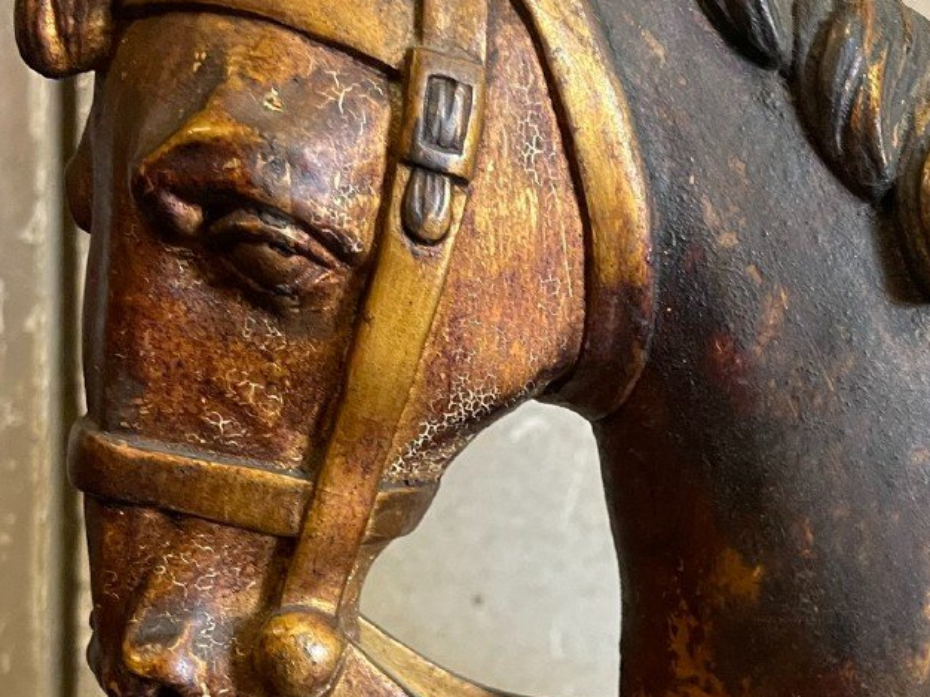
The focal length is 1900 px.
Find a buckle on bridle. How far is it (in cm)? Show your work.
Pixel: (439, 135)
Edge pixels: (425, 242), (449, 48)
Apparent size = sqrt((449 - 425)^2 + (242 - 48)^2) = 195 px
True size: about 5.5 cm
Depth = focal length * true size / apparent size = 1900 * 5.5 / 195 = 53.6 cm
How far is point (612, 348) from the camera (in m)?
0.59
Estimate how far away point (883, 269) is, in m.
0.59
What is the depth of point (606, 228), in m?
0.56
